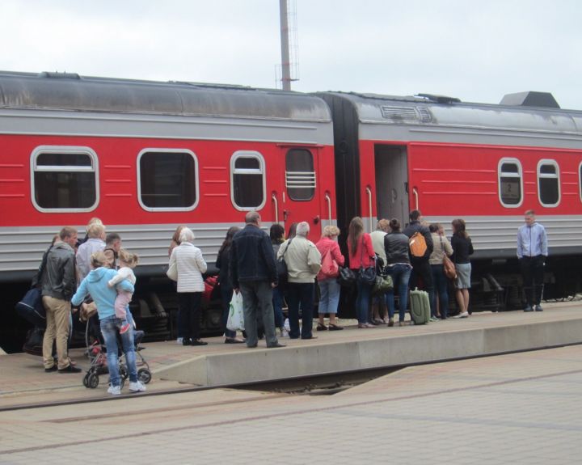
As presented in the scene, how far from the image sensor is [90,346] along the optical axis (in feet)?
40.7

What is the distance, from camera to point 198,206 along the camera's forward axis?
16.3 m

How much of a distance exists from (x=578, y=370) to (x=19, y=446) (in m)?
6.85

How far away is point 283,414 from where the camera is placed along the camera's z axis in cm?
977

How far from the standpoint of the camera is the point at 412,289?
19281mm

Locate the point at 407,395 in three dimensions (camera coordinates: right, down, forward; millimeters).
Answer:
(1237, 1720, 10844)

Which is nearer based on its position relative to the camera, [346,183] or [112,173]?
[112,173]

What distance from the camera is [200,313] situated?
1662cm

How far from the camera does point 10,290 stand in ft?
48.7

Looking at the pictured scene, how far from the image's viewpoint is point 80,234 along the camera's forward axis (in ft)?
49.3

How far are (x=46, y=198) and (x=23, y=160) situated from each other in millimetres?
639

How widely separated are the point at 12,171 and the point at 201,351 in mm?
3745

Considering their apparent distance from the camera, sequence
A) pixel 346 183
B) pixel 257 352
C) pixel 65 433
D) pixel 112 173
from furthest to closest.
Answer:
pixel 346 183
pixel 112 173
pixel 257 352
pixel 65 433

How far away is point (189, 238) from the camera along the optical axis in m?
14.4

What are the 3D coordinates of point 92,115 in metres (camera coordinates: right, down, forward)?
(-2.96, -1.75, 15.27)

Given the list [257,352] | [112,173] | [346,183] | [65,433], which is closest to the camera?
[65,433]

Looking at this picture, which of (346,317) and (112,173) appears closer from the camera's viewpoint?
(112,173)

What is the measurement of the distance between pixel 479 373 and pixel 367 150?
22.1ft

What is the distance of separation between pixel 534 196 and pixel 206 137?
801 cm

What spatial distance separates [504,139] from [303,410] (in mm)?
12172

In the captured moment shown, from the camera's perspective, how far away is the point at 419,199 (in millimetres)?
19141

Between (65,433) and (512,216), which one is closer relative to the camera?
(65,433)

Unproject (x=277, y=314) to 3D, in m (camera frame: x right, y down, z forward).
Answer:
(-0.20, 1.25, 15.67)
